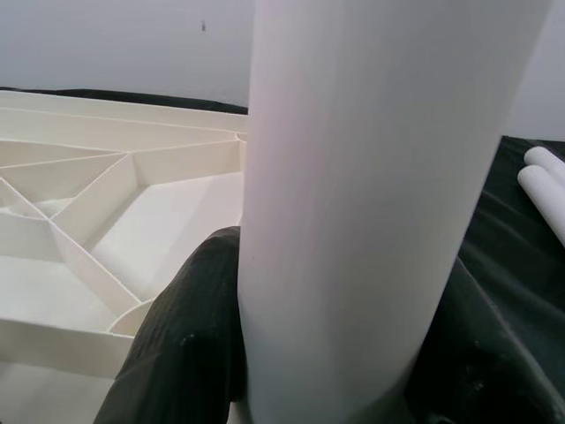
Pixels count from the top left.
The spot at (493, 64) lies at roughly 5.2 centimetres from the camera.
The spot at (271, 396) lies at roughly 6.1 centimetres from the camera.
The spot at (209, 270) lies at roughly 6.3 centimetres from the camera.
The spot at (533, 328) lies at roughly 22.6 centimetres from the camera.
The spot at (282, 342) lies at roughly 5.8 centimetres from the camera.
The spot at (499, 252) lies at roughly 28.7 centimetres from the camera.
